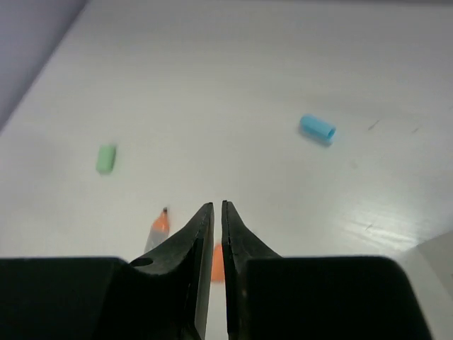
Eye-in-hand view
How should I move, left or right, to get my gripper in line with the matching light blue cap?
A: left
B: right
B
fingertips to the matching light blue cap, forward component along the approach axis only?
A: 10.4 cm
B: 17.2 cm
B
